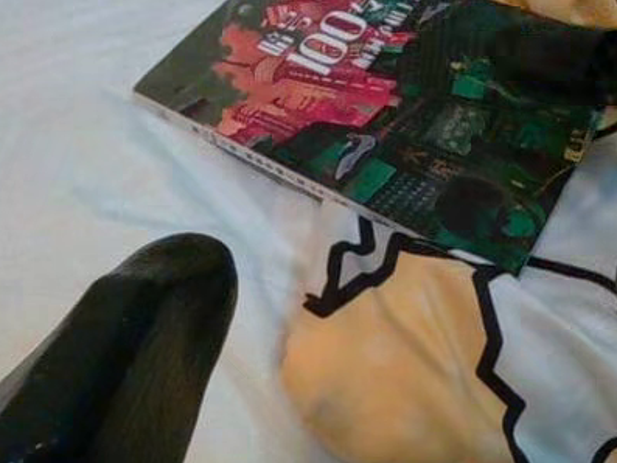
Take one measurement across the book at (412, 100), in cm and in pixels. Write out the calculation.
True size ≈ 19.7 cm
Edge pixels: (208, 17), (572, 165)
Size in the image = √((572 - 208)² + (165 - 17)²) = 393 px
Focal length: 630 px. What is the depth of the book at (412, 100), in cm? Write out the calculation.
Distance from the camera = focal length × true size / size in the image = 630 × 19.7 / 393 = 31.6 cm
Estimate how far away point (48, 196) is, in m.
0.262
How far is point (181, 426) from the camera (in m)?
0.081
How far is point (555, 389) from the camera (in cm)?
23.5
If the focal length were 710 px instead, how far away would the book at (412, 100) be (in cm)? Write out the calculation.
Distance from the camera = focal length × true size / size in the image = 710 × 19.7 / 393 = 35.6 cm
